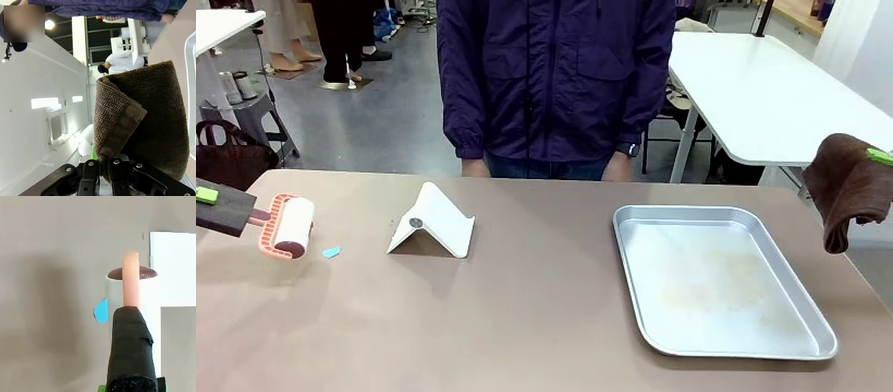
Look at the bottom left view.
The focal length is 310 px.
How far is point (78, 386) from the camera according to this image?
1.030ft

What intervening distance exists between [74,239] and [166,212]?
0.673 ft

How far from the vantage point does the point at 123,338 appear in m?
0.15

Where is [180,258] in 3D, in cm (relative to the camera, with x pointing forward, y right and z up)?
(41.5, 11.3, 4.8)

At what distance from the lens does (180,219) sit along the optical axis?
19.52 inches

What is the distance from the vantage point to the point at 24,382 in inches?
10.40

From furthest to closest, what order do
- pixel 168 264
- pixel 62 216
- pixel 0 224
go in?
pixel 168 264
pixel 62 216
pixel 0 224

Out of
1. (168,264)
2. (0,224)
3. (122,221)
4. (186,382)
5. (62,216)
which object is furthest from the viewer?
(186,382)

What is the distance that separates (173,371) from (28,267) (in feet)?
0.99

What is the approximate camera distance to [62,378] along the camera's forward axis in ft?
0.98

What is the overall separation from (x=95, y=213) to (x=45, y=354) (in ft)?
0.53

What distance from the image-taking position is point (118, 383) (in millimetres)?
116

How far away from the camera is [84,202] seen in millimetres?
325

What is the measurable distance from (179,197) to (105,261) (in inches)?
8.97

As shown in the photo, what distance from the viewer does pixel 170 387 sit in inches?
18.17

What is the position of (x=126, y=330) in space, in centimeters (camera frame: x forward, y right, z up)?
(15.3, 1.4, -1.8)

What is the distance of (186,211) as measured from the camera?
0.51 meters

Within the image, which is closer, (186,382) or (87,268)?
(87,268)

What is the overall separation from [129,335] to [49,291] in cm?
15.4

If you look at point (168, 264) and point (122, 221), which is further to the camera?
point (168, 264)

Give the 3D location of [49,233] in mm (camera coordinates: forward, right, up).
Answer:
(289, -45, 57)

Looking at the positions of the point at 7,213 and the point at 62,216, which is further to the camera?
the point at 62,216

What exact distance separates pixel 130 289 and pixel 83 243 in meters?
0.14
